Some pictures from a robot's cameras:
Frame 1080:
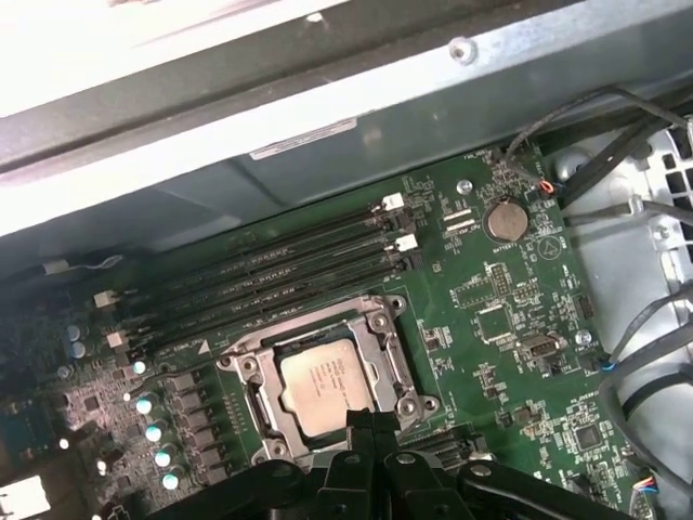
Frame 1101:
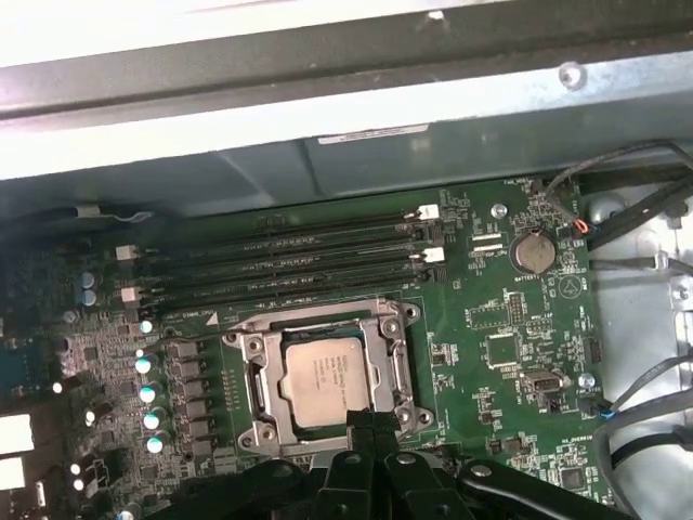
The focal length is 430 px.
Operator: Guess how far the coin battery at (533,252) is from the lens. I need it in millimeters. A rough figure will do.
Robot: 222
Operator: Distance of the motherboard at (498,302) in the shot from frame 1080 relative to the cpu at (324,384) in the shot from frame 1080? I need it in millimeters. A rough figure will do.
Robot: 102
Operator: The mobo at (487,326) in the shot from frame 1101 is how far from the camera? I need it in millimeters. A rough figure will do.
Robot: 228
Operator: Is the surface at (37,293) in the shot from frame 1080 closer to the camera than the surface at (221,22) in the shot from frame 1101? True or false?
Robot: False
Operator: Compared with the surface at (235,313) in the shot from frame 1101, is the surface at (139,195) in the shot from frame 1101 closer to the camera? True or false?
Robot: True
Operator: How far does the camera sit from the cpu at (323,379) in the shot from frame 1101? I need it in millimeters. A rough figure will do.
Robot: 220
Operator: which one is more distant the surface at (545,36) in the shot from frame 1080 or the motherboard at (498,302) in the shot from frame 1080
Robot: motherboard at (498,302) in the shot from frame 1080
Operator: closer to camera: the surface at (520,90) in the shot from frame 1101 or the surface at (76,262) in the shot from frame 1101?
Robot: surface at (520,90) in the shot from frame 1101
